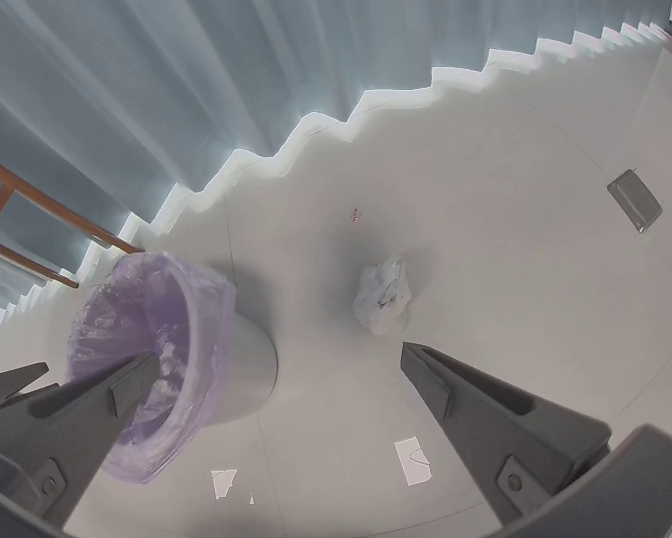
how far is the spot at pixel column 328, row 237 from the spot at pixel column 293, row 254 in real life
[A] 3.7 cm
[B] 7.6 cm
B
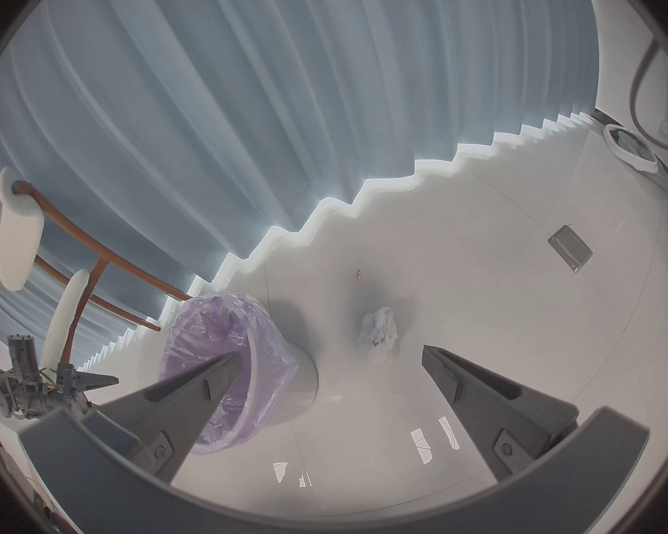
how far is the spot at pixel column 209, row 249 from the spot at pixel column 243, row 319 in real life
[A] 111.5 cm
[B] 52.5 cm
B
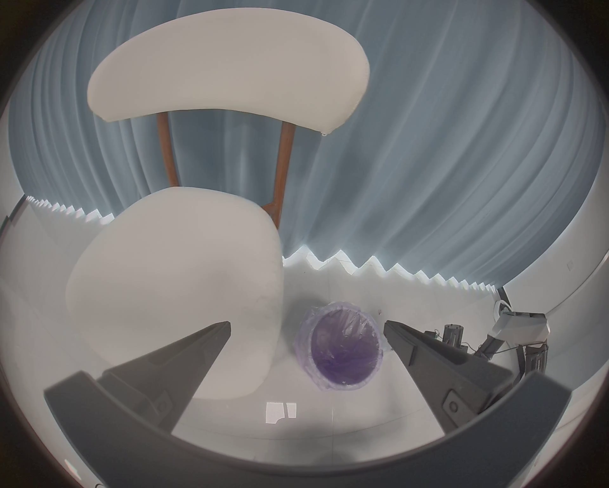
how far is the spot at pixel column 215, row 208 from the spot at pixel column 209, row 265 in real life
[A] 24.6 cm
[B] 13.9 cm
B
